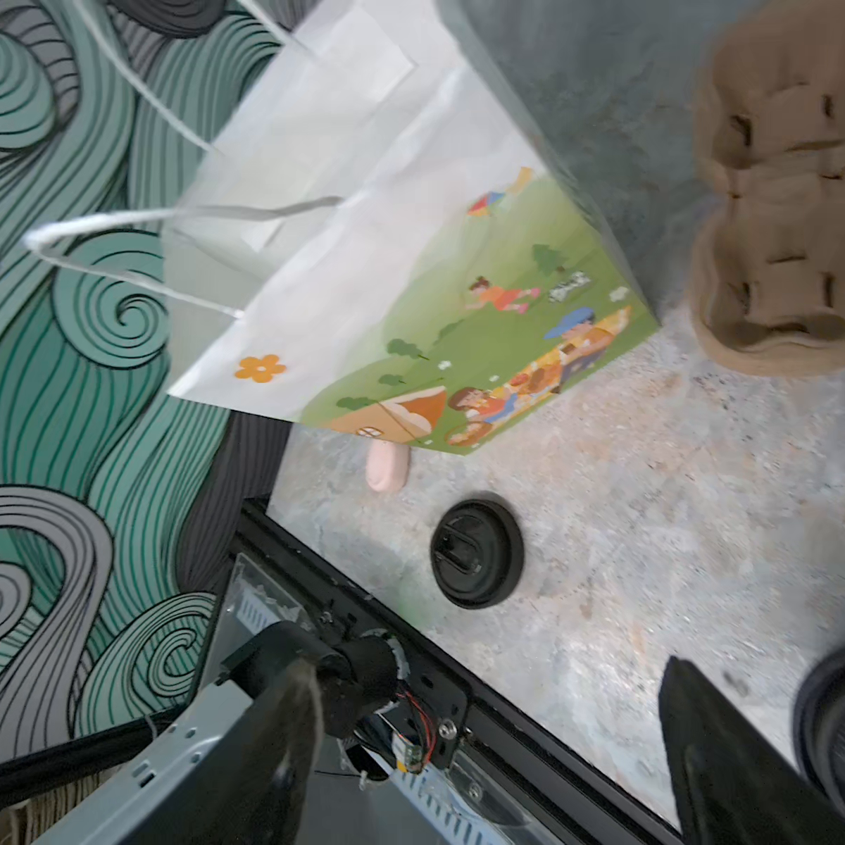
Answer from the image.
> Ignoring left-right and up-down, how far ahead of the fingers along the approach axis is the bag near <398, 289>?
approx. 0.175 metres
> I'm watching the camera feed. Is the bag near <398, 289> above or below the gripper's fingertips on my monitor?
above
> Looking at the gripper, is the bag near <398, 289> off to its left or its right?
left
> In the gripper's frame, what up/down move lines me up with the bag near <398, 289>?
0.034 metres up
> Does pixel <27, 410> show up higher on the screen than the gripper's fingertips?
yes
